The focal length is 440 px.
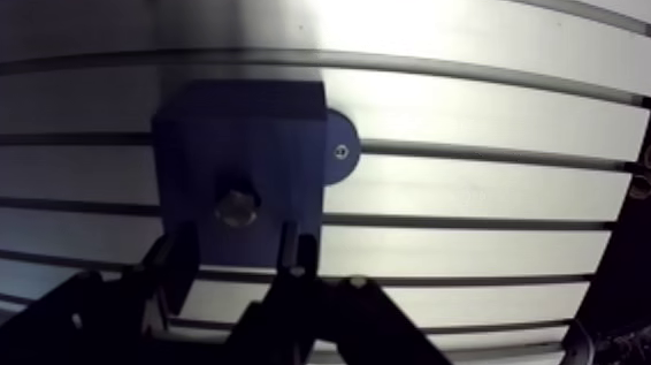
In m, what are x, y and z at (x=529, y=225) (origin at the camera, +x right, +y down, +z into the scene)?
(0.146, 0.030, 0.291)

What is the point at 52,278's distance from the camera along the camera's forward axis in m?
0.30

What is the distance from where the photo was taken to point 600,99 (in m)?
0.25

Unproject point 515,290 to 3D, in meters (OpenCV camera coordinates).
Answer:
(0.148, 0.083, 0.311)

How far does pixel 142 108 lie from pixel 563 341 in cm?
39.2

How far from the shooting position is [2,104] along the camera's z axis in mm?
233

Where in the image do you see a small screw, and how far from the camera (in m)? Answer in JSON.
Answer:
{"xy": [338, 151], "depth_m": 0.248}

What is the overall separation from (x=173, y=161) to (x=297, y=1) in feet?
0.35

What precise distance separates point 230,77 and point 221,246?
0.315 ft

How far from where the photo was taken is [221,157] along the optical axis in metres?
0.18

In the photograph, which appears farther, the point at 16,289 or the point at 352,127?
the point at 16,289

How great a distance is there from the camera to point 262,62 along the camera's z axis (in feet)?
0.77

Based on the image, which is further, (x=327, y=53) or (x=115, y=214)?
(x=115, y=214)

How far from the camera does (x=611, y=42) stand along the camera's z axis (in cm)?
22.7

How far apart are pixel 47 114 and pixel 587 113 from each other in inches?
13.66

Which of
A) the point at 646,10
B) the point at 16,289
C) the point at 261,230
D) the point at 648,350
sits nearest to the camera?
the point at 261,230

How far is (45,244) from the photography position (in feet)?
0.92

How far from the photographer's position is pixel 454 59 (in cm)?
23.3
